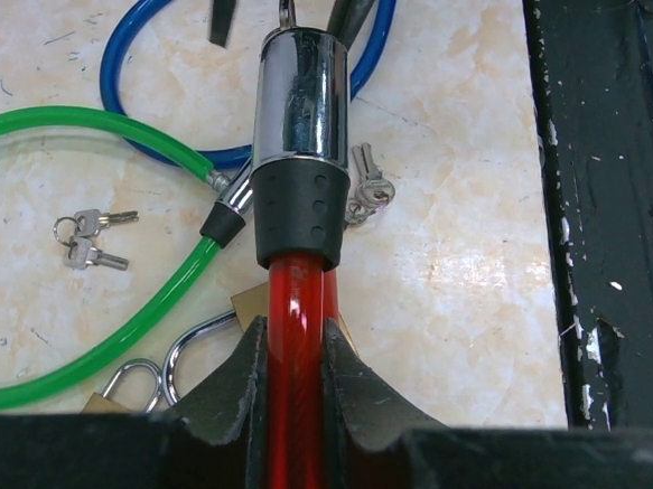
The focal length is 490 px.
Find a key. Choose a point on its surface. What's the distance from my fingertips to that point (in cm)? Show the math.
Where the fingertips would meet: pixel (296, 331), depth ≈ 14.9 cm
Key: pixel (85, 256), depth ≈ 28.9 cm
Forward = object depth - fingertip depth = 28.9 - 14.9 = 14.0 cm
Right of the fingertips ≈ -12.7 cm
Down from the fingertips ≈ -2.6 cm
Straight-line distance = √(forward² + right² + down²) = √(14.0² + (-12.7)² + (-2.6)²) = 19.1 cm
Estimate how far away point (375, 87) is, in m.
0.315
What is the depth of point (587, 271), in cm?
26.0
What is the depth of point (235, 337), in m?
0.267
